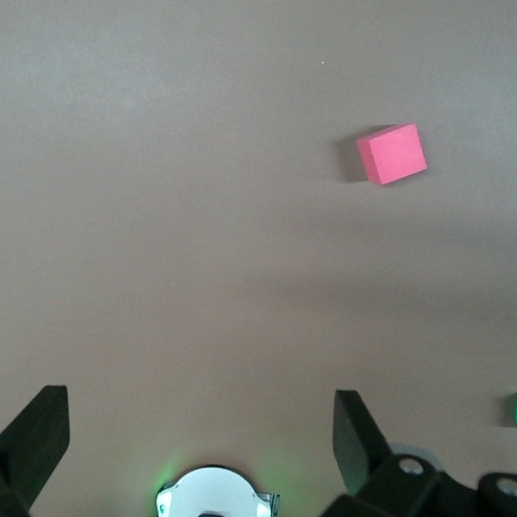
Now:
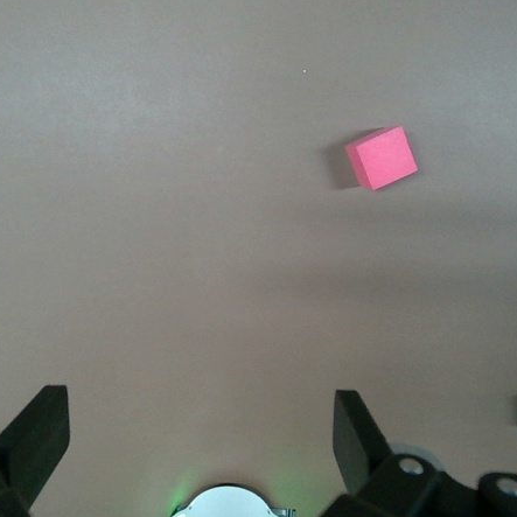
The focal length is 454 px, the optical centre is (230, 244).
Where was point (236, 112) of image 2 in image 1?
[252, 98]
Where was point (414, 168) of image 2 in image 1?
[424, 166]
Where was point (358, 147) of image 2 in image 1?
[370, 142]
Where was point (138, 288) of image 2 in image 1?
[142, 266]
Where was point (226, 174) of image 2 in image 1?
[238, 159]
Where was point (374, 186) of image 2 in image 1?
[382, 181]
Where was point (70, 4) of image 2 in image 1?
out of view
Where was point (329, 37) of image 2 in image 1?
[350, 31]
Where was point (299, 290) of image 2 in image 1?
[300, 278]
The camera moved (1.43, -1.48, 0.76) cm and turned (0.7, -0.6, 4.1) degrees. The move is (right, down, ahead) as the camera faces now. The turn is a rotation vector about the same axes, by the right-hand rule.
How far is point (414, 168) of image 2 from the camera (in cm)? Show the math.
In image 1: (424, 166)
Lens distortion: small
With the camera's turn undone = (424, 166) rotated by (-0.7, 0.6, -4.1) degrees = (423, 157)
Parallax in y = 157 - 168 = -11 px
Pixels from centre = 157 - 244 = -87 px
Depth = (focal length · move down - pixels from centre · move ahead) / parallax = (454 · (-1.48) - (-87) · 0.76) / (-11) = (-671.92 - (-66.12)) / (-11) = -605.8 / (-11) = 55.1 cm
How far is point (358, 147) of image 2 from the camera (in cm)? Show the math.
In image 1: (370, 142)
Lens distortion: small
With the camera's turn undone = (370, 142) rotated by (-0.7, 0.6, -4.1) degrees = (367, 138)
Parallax in x = 367 - 358 = 9 px, too small to triangulate
Estimated depth ≈ 54.9 cm
